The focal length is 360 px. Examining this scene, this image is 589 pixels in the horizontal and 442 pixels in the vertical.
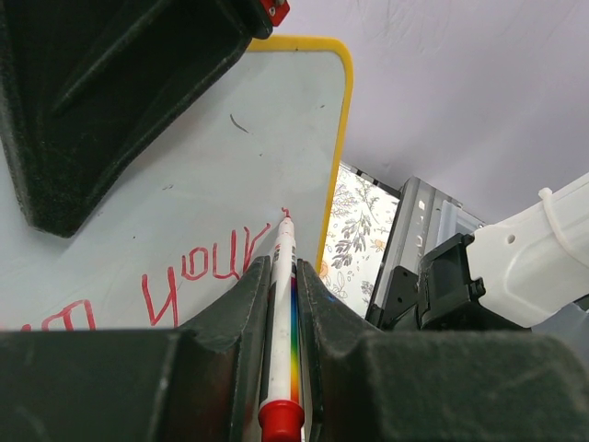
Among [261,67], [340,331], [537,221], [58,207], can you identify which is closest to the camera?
[340,331]

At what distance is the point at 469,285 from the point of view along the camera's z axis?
262 millimetres

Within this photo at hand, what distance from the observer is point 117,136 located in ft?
0.322

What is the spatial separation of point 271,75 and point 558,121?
0.467m

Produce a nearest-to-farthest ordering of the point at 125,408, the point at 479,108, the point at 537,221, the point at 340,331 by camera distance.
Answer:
the point at 125,408 < the point at 340,331 < the point at 537,221 < the point at 479,108

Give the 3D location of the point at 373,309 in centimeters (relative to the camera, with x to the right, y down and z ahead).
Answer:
(9.5, 9.5, 40.0)

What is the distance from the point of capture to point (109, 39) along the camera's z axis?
8.5 cm

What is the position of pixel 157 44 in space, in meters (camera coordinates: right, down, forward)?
(-0.033, -0.046, 0.091)

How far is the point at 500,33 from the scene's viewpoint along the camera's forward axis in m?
0.410

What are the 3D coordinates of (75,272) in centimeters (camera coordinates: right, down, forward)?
(-6.6, 1.5, 11.1)

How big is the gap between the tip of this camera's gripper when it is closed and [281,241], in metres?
0.015

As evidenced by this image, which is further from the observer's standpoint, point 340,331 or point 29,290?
point 29,290

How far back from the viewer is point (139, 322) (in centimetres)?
13.9

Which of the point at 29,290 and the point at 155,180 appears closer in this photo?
the point at 29,290

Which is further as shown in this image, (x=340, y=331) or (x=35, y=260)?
(x=35, y=260)

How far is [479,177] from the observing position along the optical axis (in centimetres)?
54.1

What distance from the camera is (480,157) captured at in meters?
0.520

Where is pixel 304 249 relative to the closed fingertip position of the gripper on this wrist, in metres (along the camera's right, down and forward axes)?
(0.012, -0.003, 0.076)

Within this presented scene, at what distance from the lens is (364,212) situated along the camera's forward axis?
1.620 ft

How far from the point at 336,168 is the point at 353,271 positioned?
230 mm

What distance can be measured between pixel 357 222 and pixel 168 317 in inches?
14.03

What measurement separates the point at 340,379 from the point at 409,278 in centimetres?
41.9

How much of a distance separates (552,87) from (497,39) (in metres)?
0.092

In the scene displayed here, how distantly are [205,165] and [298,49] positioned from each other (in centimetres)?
6.8

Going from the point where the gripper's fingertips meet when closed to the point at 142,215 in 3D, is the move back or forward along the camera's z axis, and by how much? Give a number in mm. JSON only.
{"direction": "back", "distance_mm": 25}

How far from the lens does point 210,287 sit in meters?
0.167

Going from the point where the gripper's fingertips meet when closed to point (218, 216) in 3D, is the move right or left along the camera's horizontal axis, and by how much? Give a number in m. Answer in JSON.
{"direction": "left", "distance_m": 0.028}
